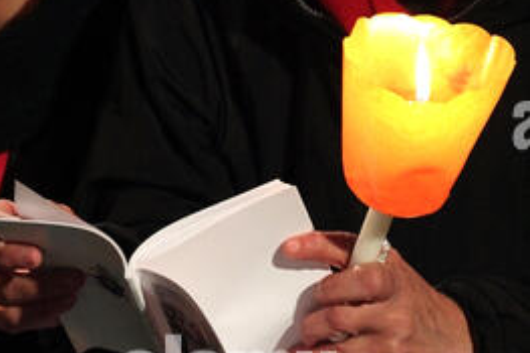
> Taking depth into account, what's the distance between the lit candle @ (414, 113) and the open booklet @ (186, 281)?
1) 0.5 feet
2) 1.9 feet
3) 1.0 feet
1
